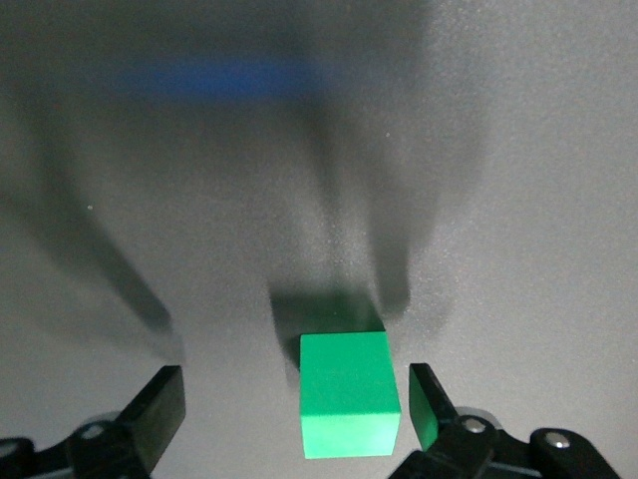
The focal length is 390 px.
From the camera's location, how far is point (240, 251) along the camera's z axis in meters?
0.126

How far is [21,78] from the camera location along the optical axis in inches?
3.57

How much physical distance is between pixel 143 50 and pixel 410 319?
123mm

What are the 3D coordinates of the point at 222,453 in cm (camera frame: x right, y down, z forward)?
(-5.8, 12.3, 22.5)

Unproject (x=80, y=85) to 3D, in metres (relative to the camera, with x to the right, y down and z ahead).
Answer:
(-0.058, -0.038, 0.092)

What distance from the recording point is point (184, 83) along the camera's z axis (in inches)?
3.64

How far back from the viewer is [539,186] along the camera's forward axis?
11.3 cm

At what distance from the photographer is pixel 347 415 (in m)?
0.130

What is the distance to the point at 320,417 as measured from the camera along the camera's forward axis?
0.130m

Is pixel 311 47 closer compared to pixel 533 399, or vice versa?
pixel 311 47

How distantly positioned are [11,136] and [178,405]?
104mm

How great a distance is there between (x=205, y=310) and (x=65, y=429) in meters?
0.129

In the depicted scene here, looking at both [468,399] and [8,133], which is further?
[468,399]

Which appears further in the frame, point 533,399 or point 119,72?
point 533,399

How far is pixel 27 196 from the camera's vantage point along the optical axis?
0.363ft

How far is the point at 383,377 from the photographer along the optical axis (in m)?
0.140

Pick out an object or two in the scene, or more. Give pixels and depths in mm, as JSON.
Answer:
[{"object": "green cube", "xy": [348, 394], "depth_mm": 136}]

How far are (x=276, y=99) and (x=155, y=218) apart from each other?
2.07 inches
